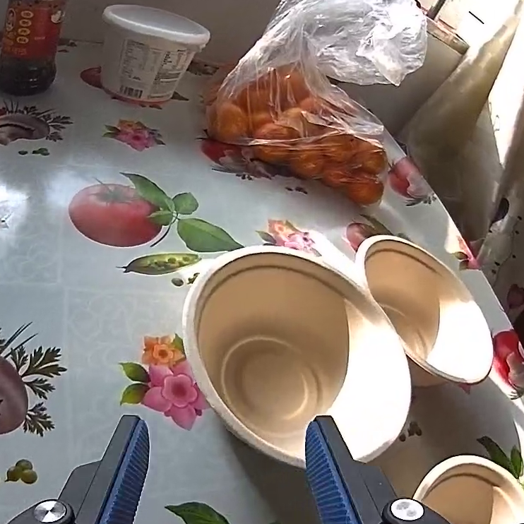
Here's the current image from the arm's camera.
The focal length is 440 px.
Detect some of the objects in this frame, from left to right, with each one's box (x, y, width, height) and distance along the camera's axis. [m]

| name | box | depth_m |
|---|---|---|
| white plastic tub | [102, 4, 108, 100] | 0.367 |
| beige paper bowl | [183, 246, 228, 221] | 0.270 |
| beige paper bowl | [357, 236, 136, 150] | 0.331 |

